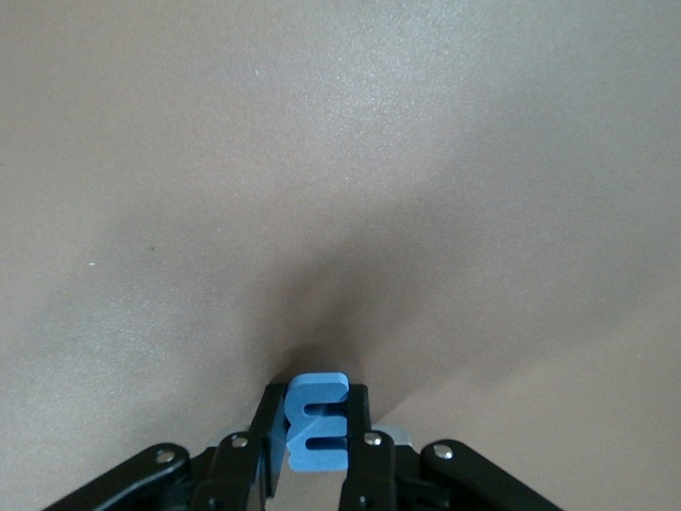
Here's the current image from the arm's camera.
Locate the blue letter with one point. (x=316, y=434)
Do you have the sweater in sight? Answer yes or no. No.
